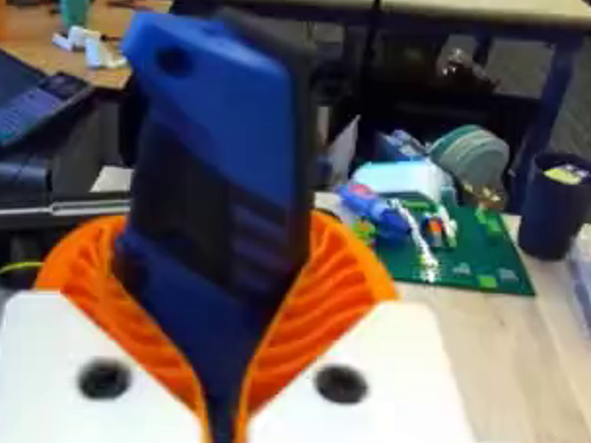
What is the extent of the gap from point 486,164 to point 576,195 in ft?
1.247

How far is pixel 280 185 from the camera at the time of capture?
0.156 meters

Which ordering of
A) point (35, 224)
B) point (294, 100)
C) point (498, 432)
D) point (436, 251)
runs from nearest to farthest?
point (294, 100), point (35, 224), point (498, 432), point (436, 251)

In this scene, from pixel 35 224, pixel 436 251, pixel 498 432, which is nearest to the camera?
pixel 35 224

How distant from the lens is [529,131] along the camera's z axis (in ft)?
7.489

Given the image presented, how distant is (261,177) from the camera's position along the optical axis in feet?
0.510

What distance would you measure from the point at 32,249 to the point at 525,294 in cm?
61.7

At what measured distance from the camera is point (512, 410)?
639 mm

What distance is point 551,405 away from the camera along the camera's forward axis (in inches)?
25.64

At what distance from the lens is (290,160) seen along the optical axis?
6.06 inches

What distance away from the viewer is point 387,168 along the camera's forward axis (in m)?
1.020

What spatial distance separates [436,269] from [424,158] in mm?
285

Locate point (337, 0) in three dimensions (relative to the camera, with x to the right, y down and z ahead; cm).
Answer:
(12.2, -66.1, 212.7)

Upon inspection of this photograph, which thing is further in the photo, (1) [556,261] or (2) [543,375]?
(1) [556,261]

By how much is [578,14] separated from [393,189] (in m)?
1.506

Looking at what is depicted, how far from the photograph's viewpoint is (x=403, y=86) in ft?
7.797

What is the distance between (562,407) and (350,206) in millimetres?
329

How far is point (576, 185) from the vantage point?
790 mm

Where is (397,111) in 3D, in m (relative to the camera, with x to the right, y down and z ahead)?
(0.323, -0.356, 2.338)

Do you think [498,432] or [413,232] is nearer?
[498,432]

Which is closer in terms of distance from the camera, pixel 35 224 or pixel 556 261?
pixel 35 224

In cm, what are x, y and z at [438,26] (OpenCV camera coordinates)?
(42.0, -58.5, 216.5)

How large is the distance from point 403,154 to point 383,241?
0.309 m
